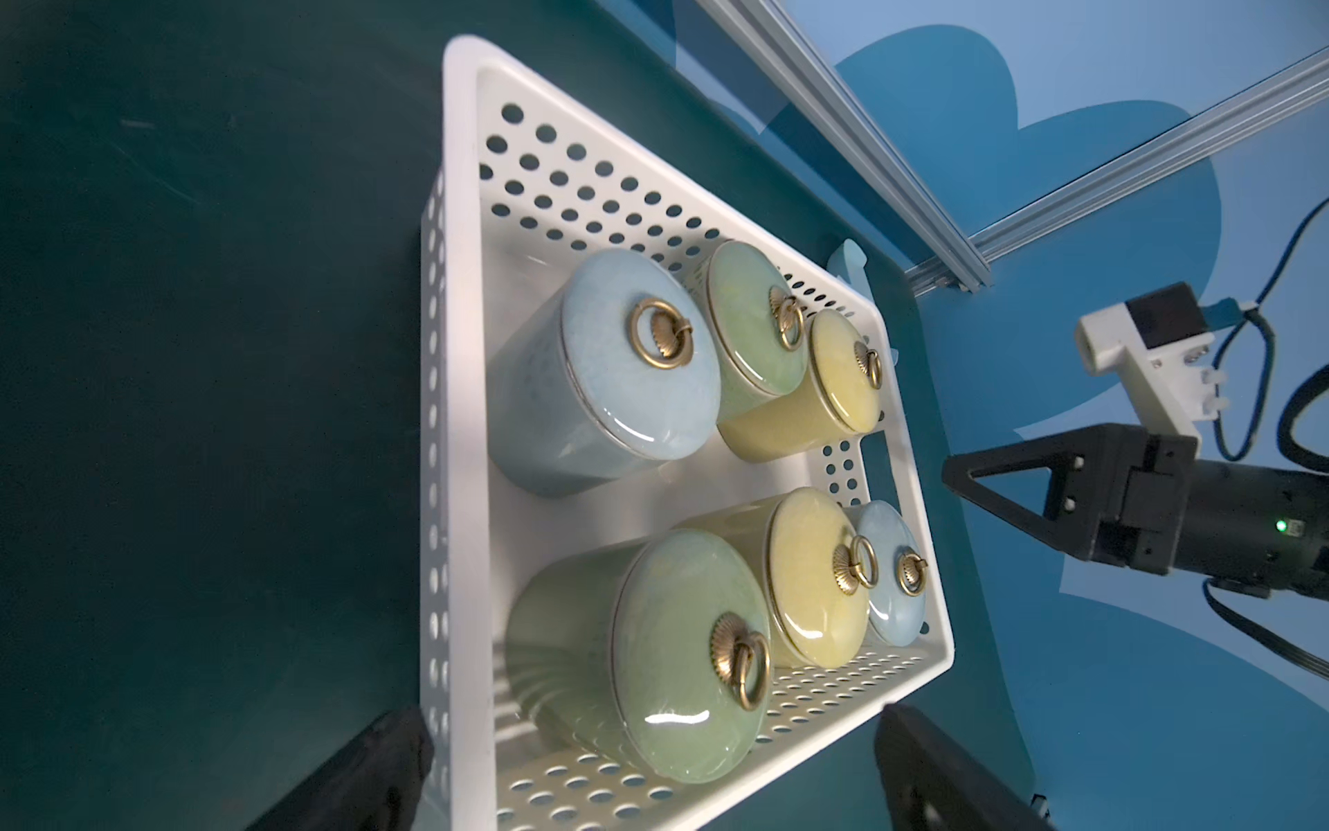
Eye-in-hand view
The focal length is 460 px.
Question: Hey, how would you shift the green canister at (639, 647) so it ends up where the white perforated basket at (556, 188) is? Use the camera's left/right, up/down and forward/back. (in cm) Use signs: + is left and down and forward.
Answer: [4.1, -16.6, 7.6]

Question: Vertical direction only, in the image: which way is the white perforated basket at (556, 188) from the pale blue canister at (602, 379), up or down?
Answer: up

